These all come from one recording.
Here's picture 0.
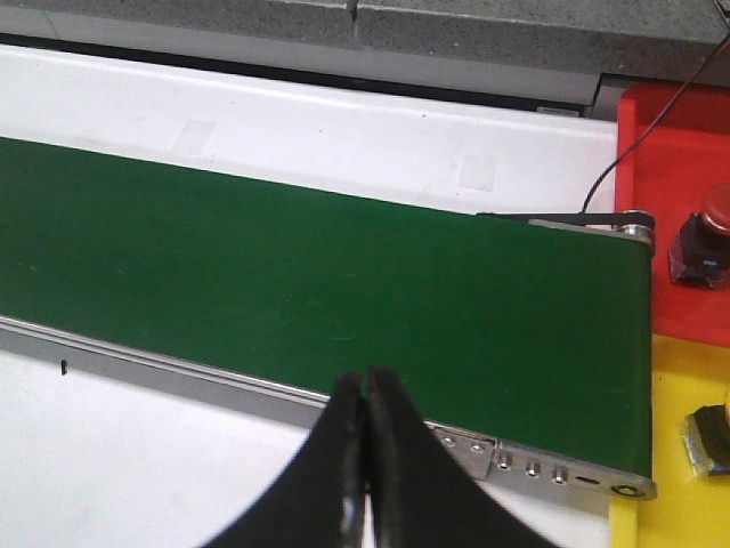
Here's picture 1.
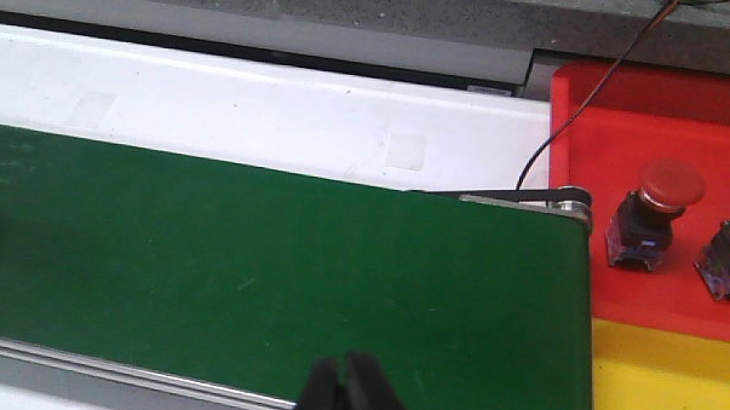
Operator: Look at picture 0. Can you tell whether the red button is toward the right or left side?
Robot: Right
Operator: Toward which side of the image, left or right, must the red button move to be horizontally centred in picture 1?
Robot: Left
